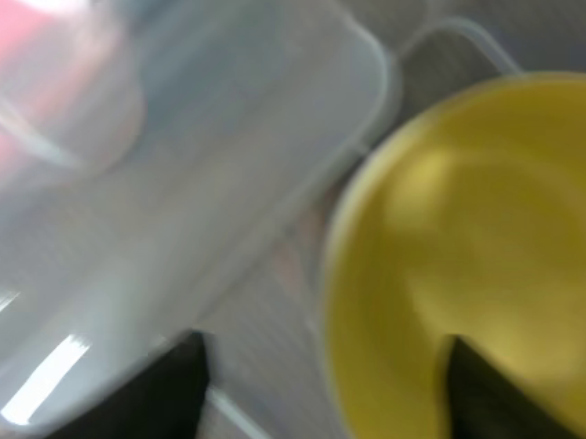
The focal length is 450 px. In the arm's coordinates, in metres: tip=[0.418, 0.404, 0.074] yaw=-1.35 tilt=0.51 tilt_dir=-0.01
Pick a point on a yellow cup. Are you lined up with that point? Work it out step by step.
Yellow cup: at (547, 233)
Where the gripper would land: (294, 309)
Offset right in the image ≈ 0.094 m
Offset up in the image ≈ 0.029 m
Image right, in the arm's axes = (cos(yaw), sin(yaw)) = (cos(-1.35), sin(-1.35)) = (0.219, -0.976)
Image up, in the arm's axes = (-sin(yaw), cos(yaw)) = (0.976, 0.219)
Move = offset right * image right + offset up * image up = 0.094 * (0.219, -0.976) + 0.029 * (0.976, 0.219) = (0.049, -0.085) m
New position = tip + move = (0.418, 0.404) + (0.049, -0.085) = (0.467, 0.319) m
Distance to move = sqrt(0.049^2 + (-0.085)^2) = 0.098 m
Lined up (within 0.02 m)? 0.098 >= 0.02, so no
